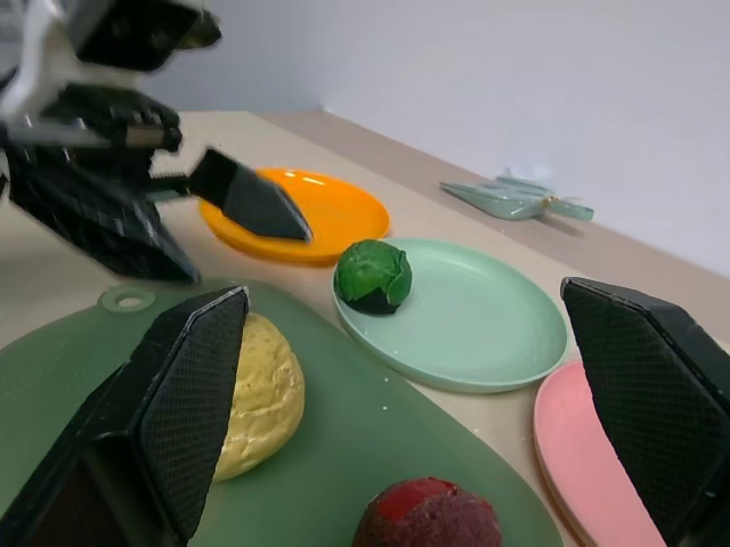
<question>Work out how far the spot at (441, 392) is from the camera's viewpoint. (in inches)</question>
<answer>11.8</answer>
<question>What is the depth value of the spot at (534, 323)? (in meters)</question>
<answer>0.365</answer>
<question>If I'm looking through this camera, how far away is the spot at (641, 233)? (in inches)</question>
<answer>24.5</answer>
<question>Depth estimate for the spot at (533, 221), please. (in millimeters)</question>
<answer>618</answer>
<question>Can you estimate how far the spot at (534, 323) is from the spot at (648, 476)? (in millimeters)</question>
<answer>308</answer>
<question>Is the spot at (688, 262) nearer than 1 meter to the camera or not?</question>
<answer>yes</answer>
